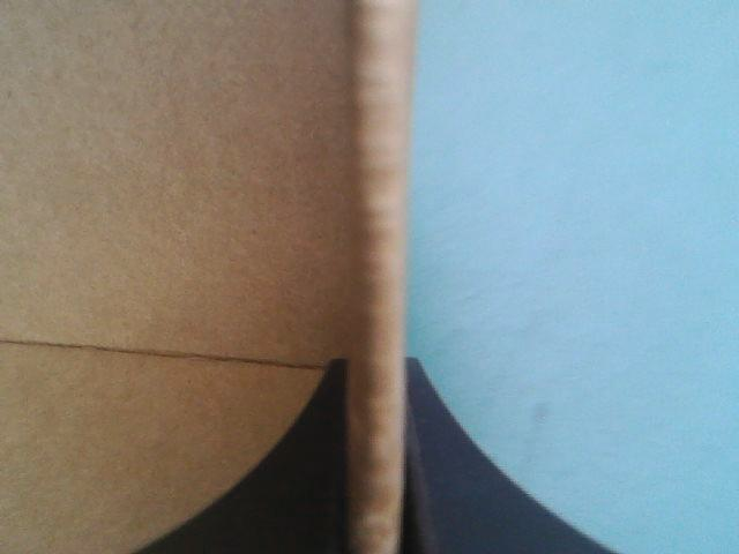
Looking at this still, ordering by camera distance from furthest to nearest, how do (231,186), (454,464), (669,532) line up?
(669,532)
(231,186)
(454,464)

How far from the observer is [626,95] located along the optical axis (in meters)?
0.347

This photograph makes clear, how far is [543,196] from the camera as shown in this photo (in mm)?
346

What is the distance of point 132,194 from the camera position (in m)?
0.176

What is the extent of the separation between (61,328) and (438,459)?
0.156 m

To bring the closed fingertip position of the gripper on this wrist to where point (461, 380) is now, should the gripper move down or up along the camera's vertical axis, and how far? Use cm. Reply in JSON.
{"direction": "down", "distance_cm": 4.5}

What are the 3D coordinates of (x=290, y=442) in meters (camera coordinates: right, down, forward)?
(-0.011, 0.028, 0.084)

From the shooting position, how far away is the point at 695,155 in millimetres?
343

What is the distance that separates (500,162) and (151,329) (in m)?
0.236

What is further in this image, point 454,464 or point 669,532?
point 669,532

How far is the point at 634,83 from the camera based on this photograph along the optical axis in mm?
348

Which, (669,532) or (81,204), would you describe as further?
(669,532)

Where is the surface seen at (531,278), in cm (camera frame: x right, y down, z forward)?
(9.8, 1.7, 34.3)

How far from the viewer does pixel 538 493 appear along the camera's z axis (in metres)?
0.329

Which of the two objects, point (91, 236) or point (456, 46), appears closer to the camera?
point (91, 236)

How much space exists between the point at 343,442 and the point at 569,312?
281 millimetres

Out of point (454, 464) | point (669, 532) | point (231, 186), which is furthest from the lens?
point (669, 532)

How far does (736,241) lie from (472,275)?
0.506 feet

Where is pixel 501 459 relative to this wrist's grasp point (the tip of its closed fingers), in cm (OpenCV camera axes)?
(7.6, 8.9, 21.0)

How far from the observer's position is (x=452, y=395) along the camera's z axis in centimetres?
33.8

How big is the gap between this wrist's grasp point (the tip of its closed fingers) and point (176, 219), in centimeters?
9.1

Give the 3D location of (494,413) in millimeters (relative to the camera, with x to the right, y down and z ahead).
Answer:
(74, 96, 336)

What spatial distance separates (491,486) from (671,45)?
35.5 centimetres

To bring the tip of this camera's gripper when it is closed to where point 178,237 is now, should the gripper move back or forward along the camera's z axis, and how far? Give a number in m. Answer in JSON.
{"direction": "forward", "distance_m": 0.055}

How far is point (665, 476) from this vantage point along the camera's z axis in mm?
328

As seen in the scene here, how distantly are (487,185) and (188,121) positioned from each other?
8.65 inches

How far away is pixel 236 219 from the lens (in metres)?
0.175
